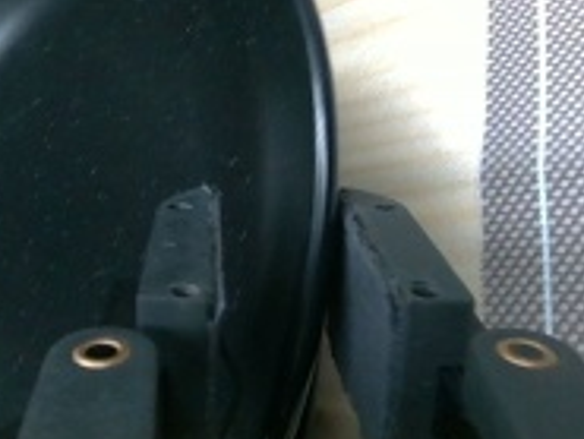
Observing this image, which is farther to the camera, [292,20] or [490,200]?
[490,200]

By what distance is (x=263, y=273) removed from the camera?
12.5 centimetres

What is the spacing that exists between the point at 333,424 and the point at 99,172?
0.095m

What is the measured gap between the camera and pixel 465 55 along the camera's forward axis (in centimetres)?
17.1

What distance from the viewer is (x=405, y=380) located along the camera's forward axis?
0.076 m

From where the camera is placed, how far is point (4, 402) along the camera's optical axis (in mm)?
179

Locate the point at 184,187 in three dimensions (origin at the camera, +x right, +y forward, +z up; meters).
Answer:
(-0.027, 0.171, 0.008)

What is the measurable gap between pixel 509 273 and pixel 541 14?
0.207ft

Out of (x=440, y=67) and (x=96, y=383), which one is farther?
(x=440, y=67)

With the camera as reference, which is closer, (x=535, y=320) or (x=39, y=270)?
(x=535, y=320)

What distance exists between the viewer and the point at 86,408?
0.200 ft

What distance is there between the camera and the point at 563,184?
145 millimetres

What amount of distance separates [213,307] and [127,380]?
0.044 ft

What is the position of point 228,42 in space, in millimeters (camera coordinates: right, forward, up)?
(-16, 167, 44)

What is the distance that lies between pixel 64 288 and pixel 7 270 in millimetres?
27

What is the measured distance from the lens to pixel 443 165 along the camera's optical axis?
0.162m

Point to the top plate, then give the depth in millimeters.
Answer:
(71, 137), 203 millimeters

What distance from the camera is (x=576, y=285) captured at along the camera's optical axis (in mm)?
136
